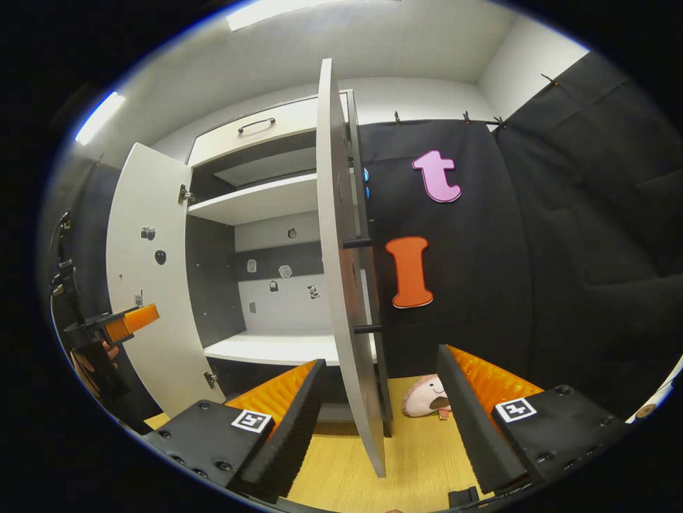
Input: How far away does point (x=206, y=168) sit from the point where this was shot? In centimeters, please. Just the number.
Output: 32.4
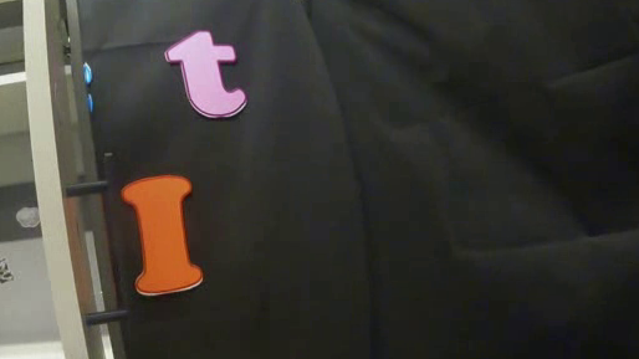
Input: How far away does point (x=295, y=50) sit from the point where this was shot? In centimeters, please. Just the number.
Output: 62.8
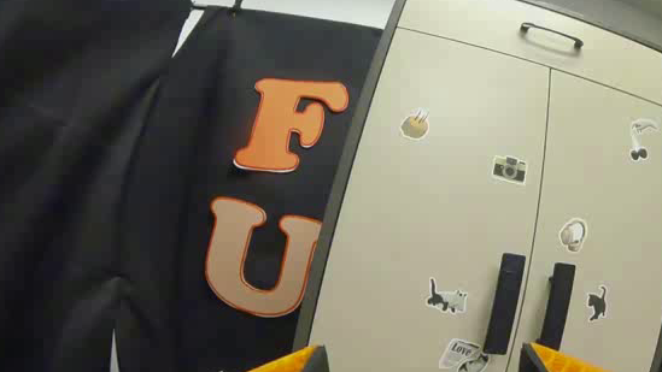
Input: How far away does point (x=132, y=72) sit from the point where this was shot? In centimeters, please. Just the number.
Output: 91.3
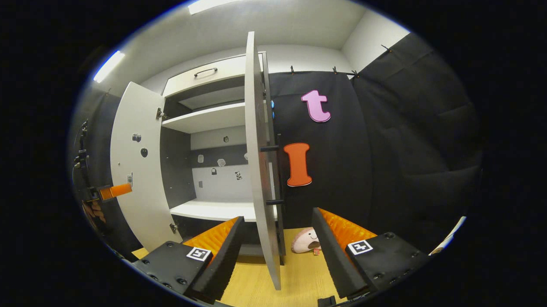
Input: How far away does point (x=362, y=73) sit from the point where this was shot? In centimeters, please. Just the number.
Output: 43.1
